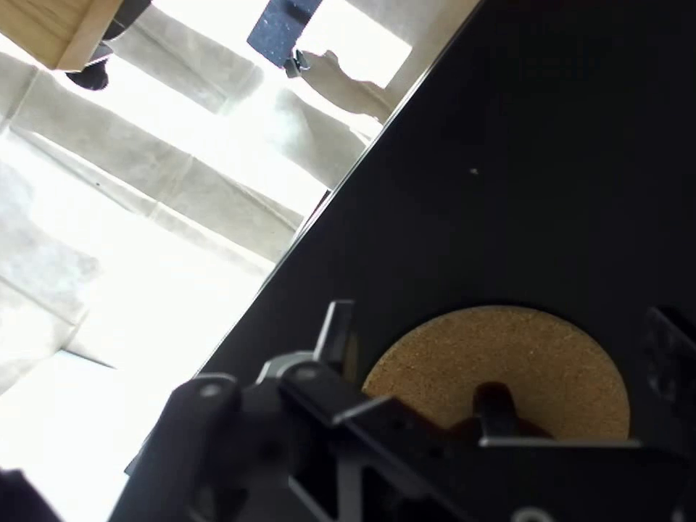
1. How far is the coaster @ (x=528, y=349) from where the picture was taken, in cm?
32.1 centimeters
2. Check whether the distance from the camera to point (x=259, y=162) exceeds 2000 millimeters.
no
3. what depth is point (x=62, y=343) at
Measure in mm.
1249 millimeters
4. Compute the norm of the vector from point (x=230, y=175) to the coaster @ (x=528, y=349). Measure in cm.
87.4 centimeters
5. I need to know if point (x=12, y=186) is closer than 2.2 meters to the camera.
yes
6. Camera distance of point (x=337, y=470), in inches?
3.9 inches
